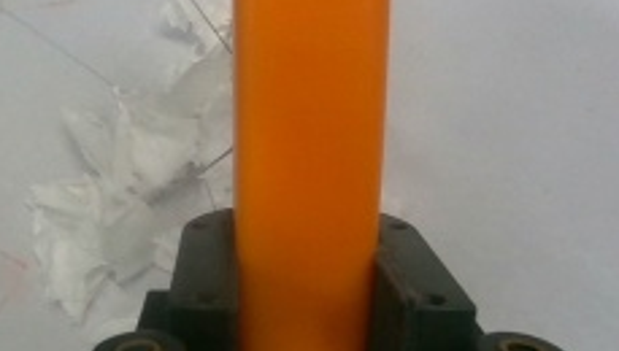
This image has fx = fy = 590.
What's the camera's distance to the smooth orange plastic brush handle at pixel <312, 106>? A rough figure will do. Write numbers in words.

Eight centimetres.

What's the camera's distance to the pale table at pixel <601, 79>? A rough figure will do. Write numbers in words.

Twenty-four centimetres.

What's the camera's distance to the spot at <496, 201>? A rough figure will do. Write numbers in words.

Twenty-two centimetres.

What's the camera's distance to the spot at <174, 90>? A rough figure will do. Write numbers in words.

Twenty-six centimetres.

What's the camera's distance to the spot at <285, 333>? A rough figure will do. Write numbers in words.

Nine centimetres.

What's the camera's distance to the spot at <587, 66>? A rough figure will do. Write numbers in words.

Twenty-five centimetres.

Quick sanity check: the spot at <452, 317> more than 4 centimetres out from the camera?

Yep.

